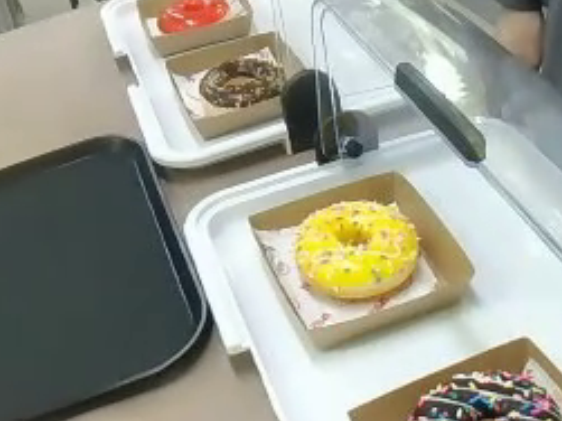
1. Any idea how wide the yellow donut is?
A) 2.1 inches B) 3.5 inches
B
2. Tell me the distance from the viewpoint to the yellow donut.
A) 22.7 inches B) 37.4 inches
A
